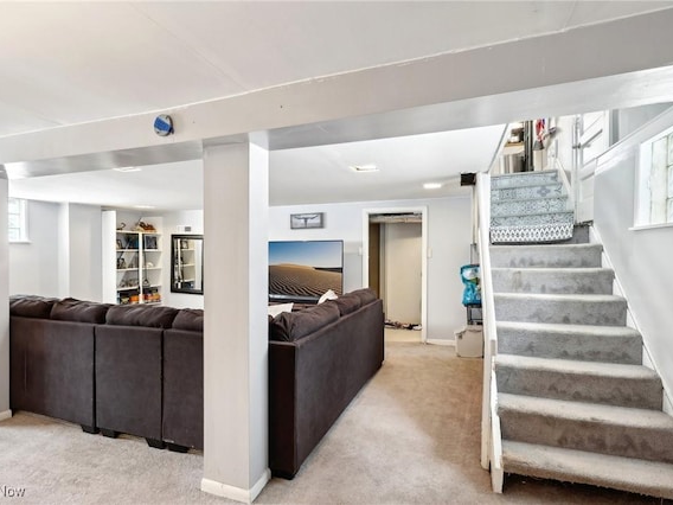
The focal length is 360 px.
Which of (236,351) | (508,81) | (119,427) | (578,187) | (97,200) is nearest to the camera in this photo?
(508,81)

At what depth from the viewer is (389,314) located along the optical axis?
6.60 m

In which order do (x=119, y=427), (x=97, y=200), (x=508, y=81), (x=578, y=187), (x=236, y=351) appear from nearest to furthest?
1. (x=508, y=81)
2. (x=236, y=351)
3. (x=119, y=427)
4. (x=578, y=187)
5. (x=97, y=200)

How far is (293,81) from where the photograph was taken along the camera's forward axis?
1546 mm

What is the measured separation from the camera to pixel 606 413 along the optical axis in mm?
2082

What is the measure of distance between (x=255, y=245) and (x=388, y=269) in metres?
4.96

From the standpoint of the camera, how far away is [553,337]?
8.21 ft

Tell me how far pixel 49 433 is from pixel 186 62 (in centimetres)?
276

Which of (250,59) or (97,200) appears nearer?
(250,59)

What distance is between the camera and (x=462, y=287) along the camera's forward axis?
16.6 ft

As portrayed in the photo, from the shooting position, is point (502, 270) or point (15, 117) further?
point (502, 270)

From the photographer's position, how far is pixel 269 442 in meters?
2.08

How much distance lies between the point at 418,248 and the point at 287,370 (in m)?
4.85

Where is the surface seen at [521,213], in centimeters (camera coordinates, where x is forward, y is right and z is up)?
(365, 186, 38)

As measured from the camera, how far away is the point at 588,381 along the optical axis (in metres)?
2.24

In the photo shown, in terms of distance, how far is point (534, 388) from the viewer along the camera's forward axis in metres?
2.33

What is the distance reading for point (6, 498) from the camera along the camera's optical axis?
1902mm

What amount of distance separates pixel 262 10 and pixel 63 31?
2.27 feet

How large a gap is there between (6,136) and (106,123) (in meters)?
0.87

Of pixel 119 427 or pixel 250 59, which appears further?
pixel 119 427

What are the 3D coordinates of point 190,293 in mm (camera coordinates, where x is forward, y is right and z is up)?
(7022, -2812, -789)

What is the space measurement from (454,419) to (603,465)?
102 cm

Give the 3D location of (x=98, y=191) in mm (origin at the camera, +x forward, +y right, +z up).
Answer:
(4487, -2915, 748)
